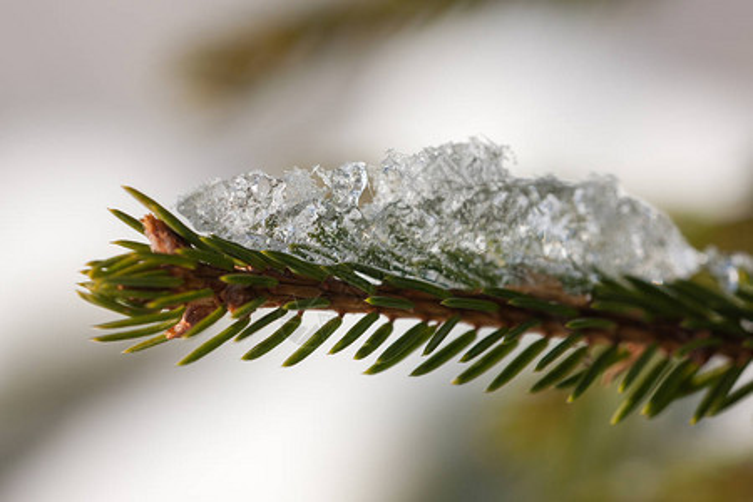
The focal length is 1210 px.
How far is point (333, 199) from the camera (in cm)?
18.1
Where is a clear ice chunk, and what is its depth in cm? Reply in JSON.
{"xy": [449, 220], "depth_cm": 18.4}
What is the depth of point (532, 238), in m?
0.186
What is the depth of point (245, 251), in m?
0.180
